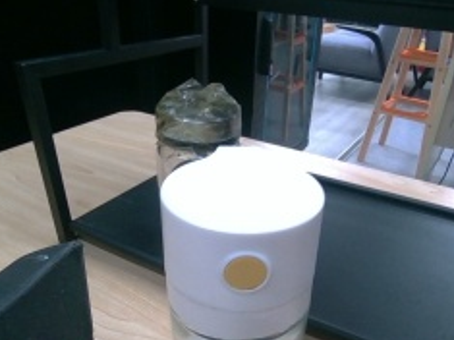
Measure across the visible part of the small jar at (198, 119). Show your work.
Real size ≈ 5.7 cm
Edges: (160, 140), (235, 100)
Size in pixels = √((235 − 160)² + (140 − 100)²) = 85 px
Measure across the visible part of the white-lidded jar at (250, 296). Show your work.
Real size ≈ 5.4 cm
Edges: (169, 296), (310, 296)
Size in pixels = 310 − 169 = 141 px
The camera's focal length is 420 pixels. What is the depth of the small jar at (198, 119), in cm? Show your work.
Distance from the camera = focal length × real size / size in pixels = 420 × 5.7 / 85 = 28.2 cm
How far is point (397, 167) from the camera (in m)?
2.168
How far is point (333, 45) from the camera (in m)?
3.050
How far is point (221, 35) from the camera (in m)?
1.369
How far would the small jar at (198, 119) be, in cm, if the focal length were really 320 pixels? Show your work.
Distance from the camera = focal length × real size / size in pixels = 320 × 5.7 / 85 = 21.5 cm
